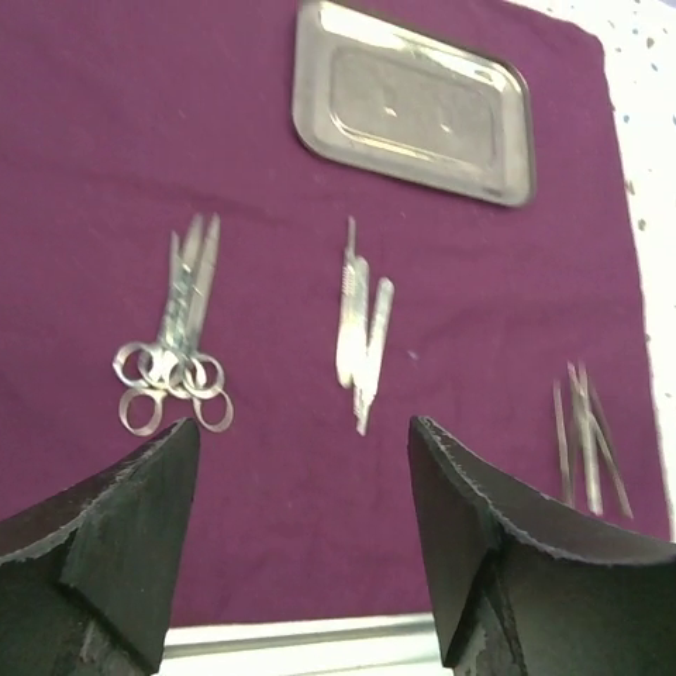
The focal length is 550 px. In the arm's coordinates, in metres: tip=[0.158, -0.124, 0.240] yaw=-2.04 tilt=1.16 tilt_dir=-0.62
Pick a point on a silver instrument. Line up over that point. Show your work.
Silver instrument: pixel (173, 366)
Going straight down, the gripper lands at: (195, 475)
Error right in the image ≈ -0.020 m
Error up in the image ≈ 0.070 m
Image right, in the arm's axes = (cos(yaw), sin(yaw)) = (cos(-2.04), sin(-2.04)) = (-0.452, -0.892)
Image up, in the arm's axes = (-sin(yaw), cos(yaw)) = (0.892, -0.452)
Move = error right × image right + error up × image up = -0.020 × (-0.452, -0.892) + 0.070 × (0.892, -0.452) = (0.071, -0.014) m
Target = tip + move = (0.158, -0.124) + (0.071, -0.014) = (0.229, -0.138) m
Distance to move = √(0.071² + (-0.014)²) = 0.072 m
Already lined up (within 0.02 m)? 0.072 ≥ 0.02, so no
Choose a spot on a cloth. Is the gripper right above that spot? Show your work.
Cloth: pixel (117, 119)
Going straight down, the gripper lands at: (195, 475)
Error right in the image ≈ -0.075 m
Error up in the image ≈ 0.248 m
Image right, in the arm's axes = (cos(yaw), sin(yaw)) = (cos(-2.04), sin(-2.04)) = (-0.452, -0.892)
Image up, in the arm's axes = (-sin(yaw), cos(yaw)) = (0.892, -0.452)
Move = error right × image right + error up × image up = -0.075 × (-0.452, -0.892) + 0.248 × (0.892, -0.452) = (0.255, -0.045) m
Target = tip + move = (0.158, -0.124) + (0.255, -0.045) = (0.413, -0.169) m
Distance to move = √(0.255² + (-0.045)²) = 0.259 m
Lined up (within 0.02 m)? 0.259 ≥ 0.02, so no
